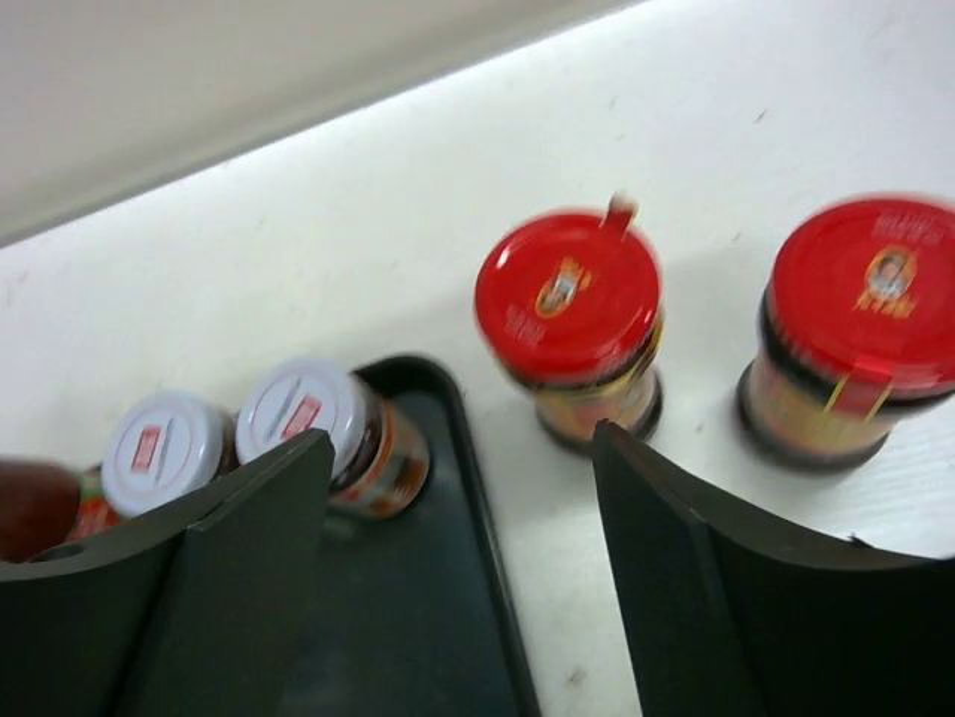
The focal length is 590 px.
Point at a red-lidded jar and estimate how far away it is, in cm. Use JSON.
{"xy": [569, 312], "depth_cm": 20.0}
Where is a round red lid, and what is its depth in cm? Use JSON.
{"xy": [863, 275], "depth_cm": 17.7}
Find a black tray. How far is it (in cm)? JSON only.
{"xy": [412, 635], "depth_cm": 30.5}
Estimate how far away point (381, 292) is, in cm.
39.7
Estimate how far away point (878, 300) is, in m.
0.172
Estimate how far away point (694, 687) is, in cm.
8.3
